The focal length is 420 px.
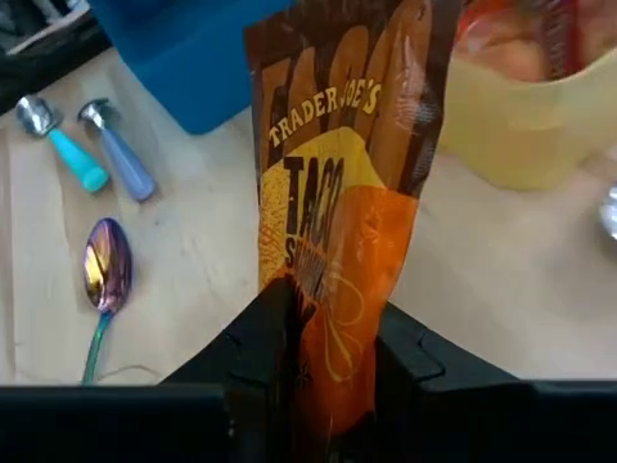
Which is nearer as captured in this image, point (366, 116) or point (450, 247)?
point (366, 116)

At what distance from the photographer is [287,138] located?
0.103 meters

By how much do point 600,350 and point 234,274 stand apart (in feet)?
0.522

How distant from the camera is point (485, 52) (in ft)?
0.690

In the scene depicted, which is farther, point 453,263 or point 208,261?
point 208,261

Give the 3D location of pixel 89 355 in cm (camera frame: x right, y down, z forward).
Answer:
(-11.7, 6.6, 21.5)

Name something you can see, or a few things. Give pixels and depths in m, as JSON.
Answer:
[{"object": "taco sauce packet", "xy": [347, 193], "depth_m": 0.083}]

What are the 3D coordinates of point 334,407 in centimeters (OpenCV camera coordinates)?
(0.5, 3.3, 7.9)

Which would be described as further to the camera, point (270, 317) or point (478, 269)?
point (478, 269)

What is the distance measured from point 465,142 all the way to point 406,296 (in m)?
0.077

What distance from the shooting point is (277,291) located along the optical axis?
9.5cm

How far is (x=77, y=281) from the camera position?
25.1 centimetres

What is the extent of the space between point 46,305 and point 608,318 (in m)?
0.287

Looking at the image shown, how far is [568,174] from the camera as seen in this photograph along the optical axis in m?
0.197

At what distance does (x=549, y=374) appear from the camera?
15.6cm

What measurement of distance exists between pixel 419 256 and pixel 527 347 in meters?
0.056

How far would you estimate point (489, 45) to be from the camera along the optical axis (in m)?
0.210

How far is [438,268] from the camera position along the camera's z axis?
0.627 feet
